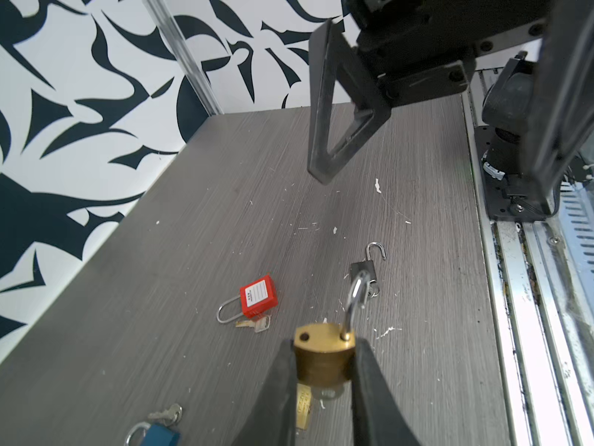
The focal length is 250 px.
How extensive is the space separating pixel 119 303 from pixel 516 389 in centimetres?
56.3

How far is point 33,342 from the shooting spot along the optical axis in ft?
1.55

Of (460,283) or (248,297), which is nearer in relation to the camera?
(460,283)

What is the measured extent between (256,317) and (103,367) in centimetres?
23.5

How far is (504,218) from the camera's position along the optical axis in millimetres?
320

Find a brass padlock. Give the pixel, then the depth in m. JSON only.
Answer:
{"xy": [324, 367], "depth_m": 0.085}

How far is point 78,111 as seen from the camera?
0.57 metres

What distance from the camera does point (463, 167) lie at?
1.301 feet

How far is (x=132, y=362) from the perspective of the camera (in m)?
0.39

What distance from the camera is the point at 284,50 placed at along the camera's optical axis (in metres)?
0.65

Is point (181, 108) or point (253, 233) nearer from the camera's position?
point (253, 233)

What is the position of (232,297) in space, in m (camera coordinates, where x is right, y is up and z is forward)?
(-0.095, -0.104, 0.395)

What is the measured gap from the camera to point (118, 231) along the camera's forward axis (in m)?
0.59

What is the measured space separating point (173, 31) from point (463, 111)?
77.4 centimetres

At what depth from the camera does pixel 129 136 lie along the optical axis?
66.0 centimetres

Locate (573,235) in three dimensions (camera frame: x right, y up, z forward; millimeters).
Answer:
(350, -16, 280)

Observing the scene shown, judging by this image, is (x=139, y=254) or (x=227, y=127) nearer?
(x=139, y=254)

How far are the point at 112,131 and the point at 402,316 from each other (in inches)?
28.31
